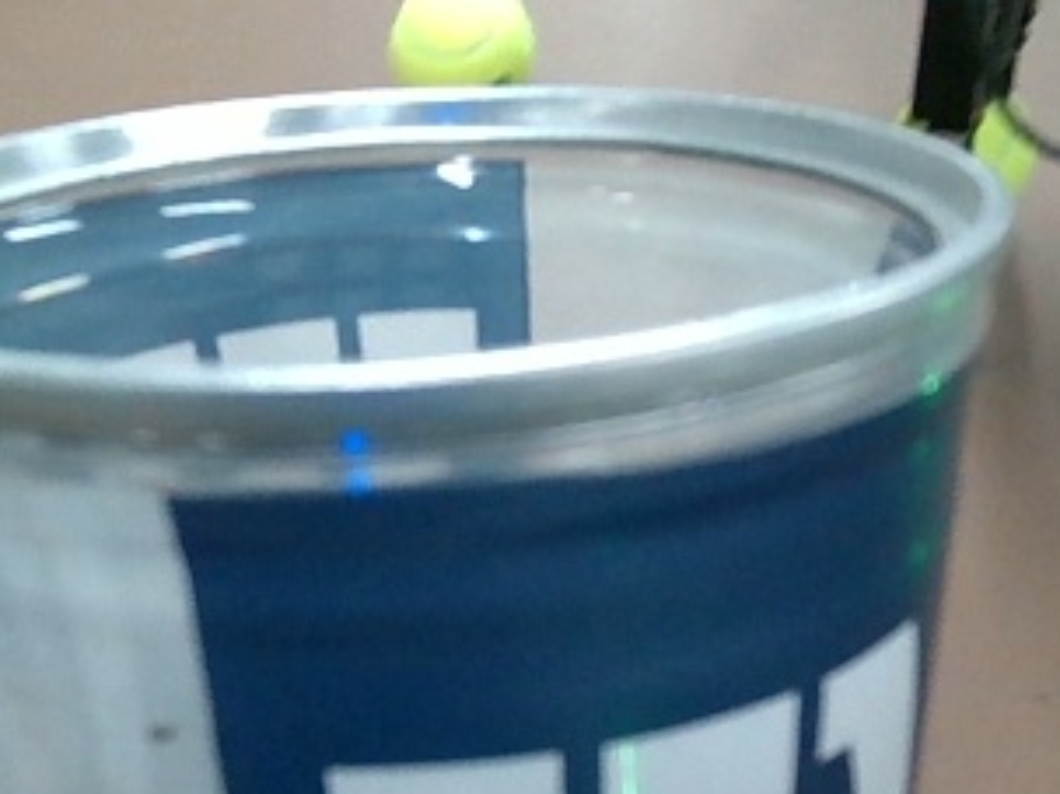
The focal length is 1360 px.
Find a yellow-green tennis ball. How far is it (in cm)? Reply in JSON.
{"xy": [460, 26], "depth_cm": 60.3}
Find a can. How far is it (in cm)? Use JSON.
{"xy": [390, 508], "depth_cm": 5.9}
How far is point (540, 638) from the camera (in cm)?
6.2
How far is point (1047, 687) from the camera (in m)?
0.457
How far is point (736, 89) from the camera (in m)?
0.738
